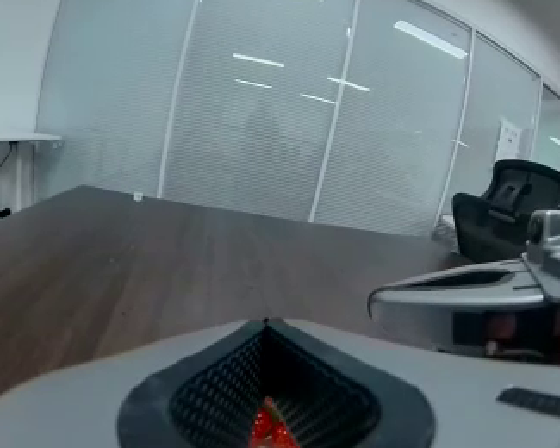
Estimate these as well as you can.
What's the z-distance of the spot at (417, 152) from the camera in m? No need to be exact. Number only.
1.8
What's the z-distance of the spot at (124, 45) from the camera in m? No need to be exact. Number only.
1.3
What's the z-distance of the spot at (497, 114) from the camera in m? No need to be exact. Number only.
1.8
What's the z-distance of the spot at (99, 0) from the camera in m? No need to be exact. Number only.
1.1
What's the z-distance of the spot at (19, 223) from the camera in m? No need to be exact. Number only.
0.3
